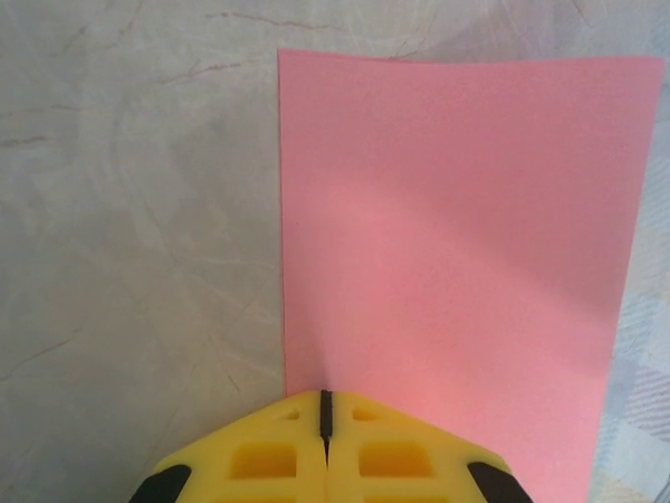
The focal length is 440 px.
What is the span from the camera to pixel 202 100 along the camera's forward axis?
0.061 m

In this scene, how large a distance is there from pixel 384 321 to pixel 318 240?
0.027m

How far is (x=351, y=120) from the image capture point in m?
0.077

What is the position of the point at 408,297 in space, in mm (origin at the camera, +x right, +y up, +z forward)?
(16, -10, 98)

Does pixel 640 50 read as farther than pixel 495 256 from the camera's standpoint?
Yes

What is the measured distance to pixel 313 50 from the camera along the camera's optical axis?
2.75 inches

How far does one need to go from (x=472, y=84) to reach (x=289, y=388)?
73 mm

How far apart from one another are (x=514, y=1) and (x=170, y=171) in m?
0.087

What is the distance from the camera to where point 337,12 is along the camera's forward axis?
0.071m

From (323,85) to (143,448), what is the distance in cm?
6.6

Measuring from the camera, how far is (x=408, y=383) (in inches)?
4.20

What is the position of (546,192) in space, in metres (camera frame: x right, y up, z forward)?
(0.057, 0.016, 0.119)

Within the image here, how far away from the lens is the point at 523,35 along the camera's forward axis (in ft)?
0.344

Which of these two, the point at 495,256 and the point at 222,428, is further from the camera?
the point at 495,256

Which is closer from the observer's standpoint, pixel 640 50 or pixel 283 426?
pixel 283 426

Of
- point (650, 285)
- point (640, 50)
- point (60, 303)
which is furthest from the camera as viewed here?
point (650, 285)

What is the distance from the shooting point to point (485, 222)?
10.6 cm

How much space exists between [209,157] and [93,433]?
0.045 m

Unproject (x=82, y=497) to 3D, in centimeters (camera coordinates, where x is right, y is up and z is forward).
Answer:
(-3.9, -3.8, 6.5)

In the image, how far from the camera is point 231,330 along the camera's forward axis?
0.075 meters

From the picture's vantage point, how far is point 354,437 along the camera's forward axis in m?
0.070

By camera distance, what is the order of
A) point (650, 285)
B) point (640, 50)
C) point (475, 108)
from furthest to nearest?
point (650, 285) → point (640, 50) → point (475, 108)
